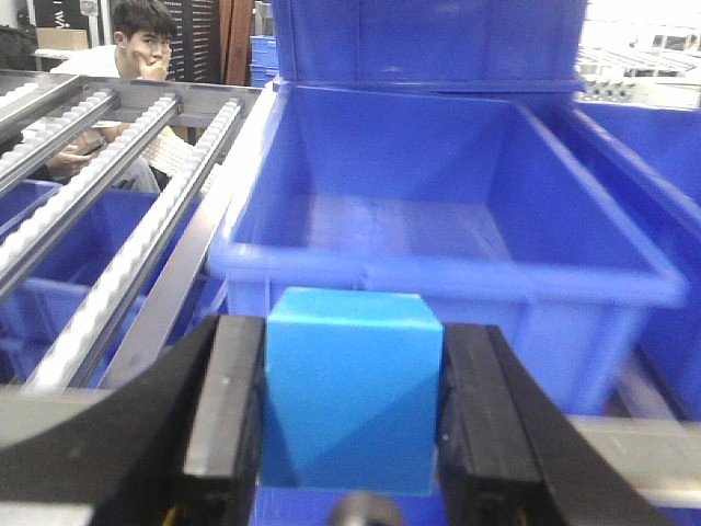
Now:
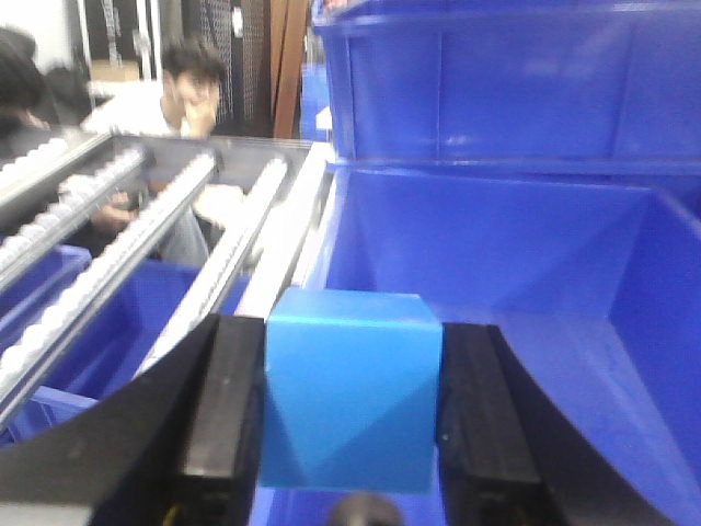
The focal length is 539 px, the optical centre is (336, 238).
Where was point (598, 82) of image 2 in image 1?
[473, 21]
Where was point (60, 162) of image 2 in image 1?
[34, 101]
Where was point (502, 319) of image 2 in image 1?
[410, 206]
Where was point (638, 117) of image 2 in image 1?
[502, 48]
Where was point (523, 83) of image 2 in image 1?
[419, 21]
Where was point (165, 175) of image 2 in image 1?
[130, 114]
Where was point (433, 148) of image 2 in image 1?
[355, 73]
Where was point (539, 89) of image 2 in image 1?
[431, 25]
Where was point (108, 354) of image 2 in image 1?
[83, 275]
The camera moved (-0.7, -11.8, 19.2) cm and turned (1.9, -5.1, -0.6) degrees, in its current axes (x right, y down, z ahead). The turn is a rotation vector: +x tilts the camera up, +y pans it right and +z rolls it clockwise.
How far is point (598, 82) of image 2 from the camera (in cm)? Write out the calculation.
Match in image 1: (473, 21)
Lens distortion: small
Without the rotation = (473, 21) rotated by (-1.9, 5.1, 0.6) degrees = (526, 38)
Disparity in x = 526 - 598 = -72 px
Pixels from centre = 526 - 336 = 190 px
Depth = (focal length * move right - pixels from centre * move ahead) / disparity = (539 * (-0.7) - 190 * 19.2) / (-72) = (-377.3 - 3648) / (-72) = -4025.3 / (-72) = 55.9 cm
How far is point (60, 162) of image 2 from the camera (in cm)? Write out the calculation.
Match in image 1: (34, 101)
Lens distortion: small
Without the rotation = (34, 101) rotated by (-1.9, 5.1, 0.6) degrees = (97, 123)
Disparity in y = 123 - 162 = -39 px
Pixels from centre = 123 - 238 = -115 px
Depth = (focal length * move down - pixels from centre * move ahead) / disparity = (539 * (-11.8) - (-115) * 19.2) / (-39) = (-6360.2 - (-2208)) / (-39) = -4152.2 / (-39) = 106.5 cm
